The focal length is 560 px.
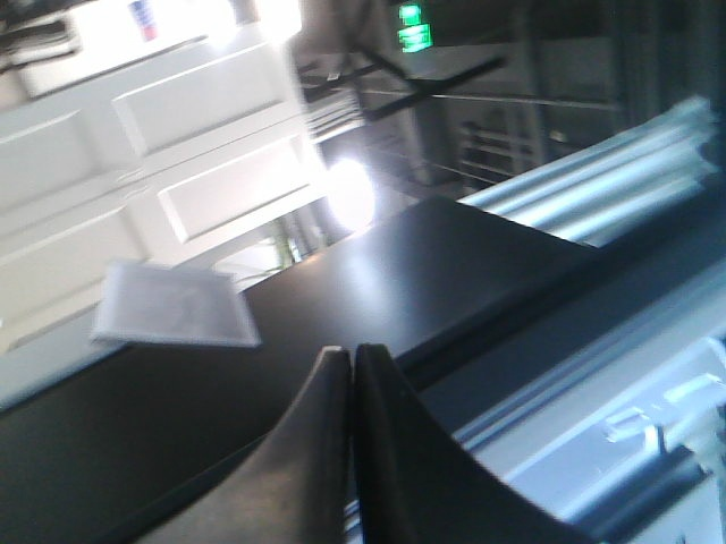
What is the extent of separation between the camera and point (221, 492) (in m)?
0.06

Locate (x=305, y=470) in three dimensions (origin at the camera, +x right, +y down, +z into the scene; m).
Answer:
(-0.006, 0.028, 0.071)

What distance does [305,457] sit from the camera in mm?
74

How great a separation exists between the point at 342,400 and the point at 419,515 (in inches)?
1.29

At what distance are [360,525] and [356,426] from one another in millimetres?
16

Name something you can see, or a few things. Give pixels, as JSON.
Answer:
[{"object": "white sheet", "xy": [174, 304]}]

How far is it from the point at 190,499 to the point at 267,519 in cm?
56.3

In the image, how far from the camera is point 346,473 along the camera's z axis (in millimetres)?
76

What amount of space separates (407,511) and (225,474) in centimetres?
57.0

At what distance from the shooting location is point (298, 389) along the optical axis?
0.69 meters

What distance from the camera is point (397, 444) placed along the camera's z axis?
0.08 m

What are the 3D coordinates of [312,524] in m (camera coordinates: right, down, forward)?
(-0.004, 0.029, 0.058)

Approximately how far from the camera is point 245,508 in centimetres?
6.2

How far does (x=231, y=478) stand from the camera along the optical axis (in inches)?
2.67

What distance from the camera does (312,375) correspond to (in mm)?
98
